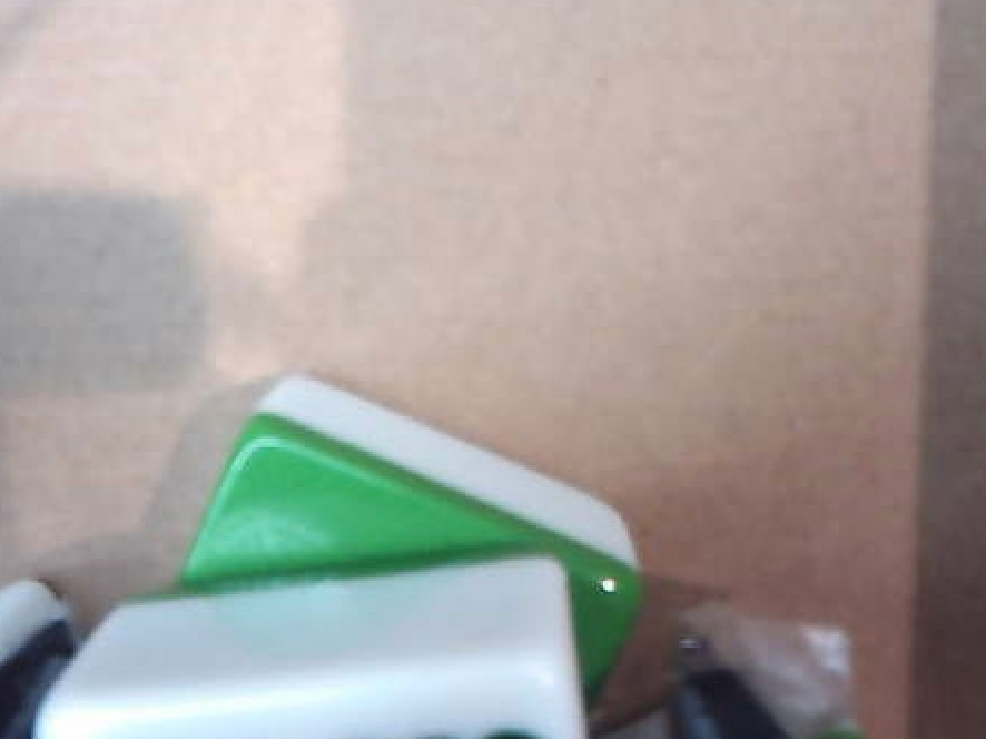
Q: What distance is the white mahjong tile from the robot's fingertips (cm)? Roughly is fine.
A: approx. 2cm
